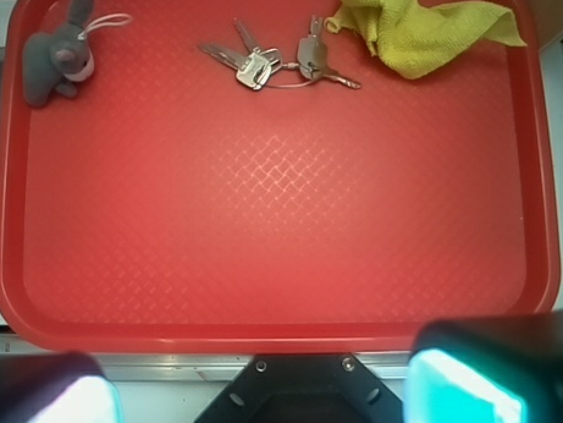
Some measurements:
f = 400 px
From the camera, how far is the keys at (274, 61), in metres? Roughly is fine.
0.31 m.

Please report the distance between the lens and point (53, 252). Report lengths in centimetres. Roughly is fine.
29 cm.

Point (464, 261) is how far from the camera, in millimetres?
297 mm.

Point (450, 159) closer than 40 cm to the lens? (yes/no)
Yes.

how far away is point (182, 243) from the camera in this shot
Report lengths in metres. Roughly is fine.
0.29 m.

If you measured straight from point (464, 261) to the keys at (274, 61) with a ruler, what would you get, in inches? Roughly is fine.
8 in.

